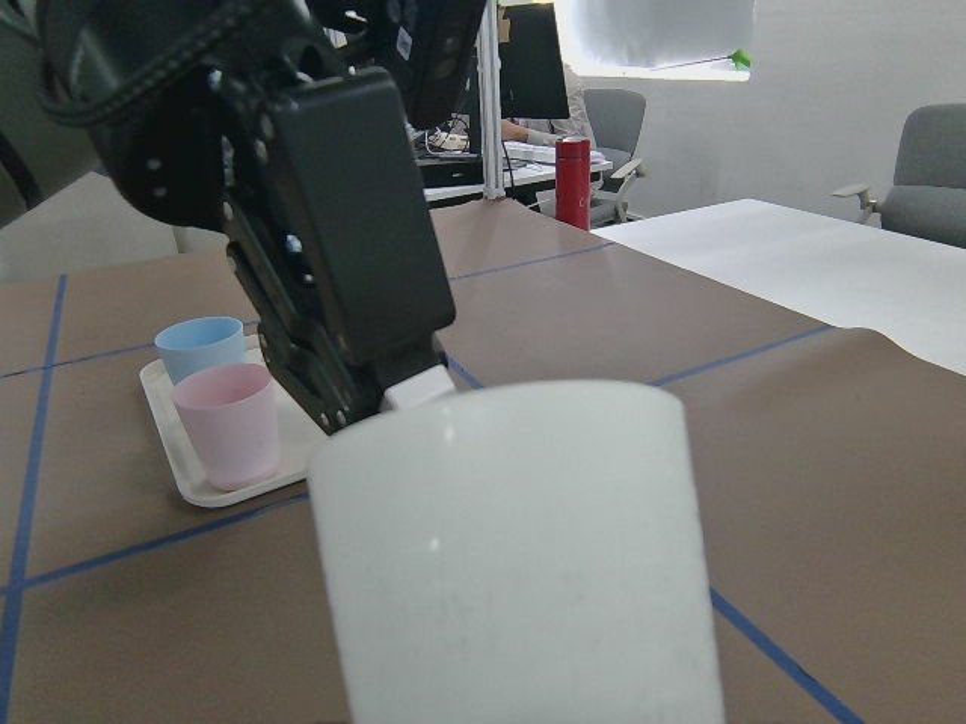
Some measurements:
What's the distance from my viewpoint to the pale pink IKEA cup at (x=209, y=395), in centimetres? 57.6
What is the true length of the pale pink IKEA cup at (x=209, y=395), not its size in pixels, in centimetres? 10.2
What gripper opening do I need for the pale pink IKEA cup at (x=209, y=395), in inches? 2.6
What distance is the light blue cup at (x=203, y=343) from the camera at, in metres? 0.677
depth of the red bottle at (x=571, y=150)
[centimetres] 127.8
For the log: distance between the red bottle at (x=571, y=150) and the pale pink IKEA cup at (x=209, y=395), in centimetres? 90.2
